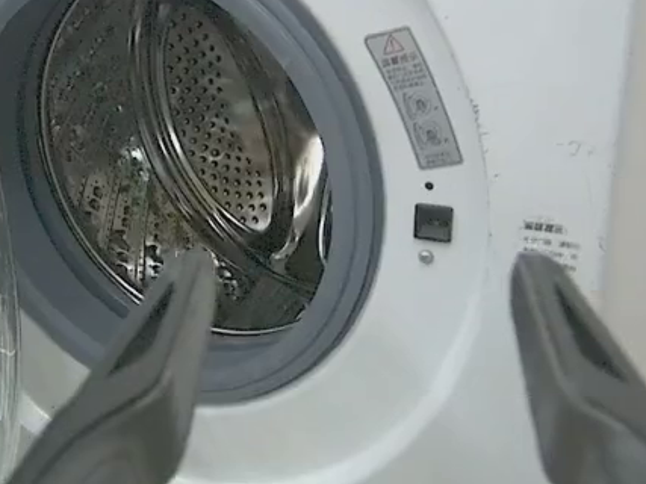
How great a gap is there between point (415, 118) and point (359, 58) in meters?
0.046

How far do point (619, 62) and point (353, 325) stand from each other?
0.759 ft

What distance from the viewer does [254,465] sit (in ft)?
1.811

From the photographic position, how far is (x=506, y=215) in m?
0.394

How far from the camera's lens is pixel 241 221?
3.030 feet

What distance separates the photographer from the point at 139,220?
750 mm

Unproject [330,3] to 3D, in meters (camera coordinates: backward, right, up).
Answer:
(-0.409, 0.004, 0.132)

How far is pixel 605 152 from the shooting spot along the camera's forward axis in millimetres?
362

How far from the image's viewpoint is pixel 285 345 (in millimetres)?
510

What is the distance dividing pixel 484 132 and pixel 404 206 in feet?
0.242

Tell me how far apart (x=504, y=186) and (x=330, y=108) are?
111 mm

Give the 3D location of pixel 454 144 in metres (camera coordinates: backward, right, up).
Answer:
(-0.409, 0.073, 0.054)

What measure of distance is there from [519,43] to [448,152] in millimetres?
75

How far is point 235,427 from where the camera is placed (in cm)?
55.1

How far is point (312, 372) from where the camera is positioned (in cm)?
50.9

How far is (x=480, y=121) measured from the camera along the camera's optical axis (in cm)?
38.1

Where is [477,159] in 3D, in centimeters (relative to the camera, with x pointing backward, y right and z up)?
(-40.7, 8.5, 4.6)

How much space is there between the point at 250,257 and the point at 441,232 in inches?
20.43

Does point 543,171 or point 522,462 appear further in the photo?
point 522,462
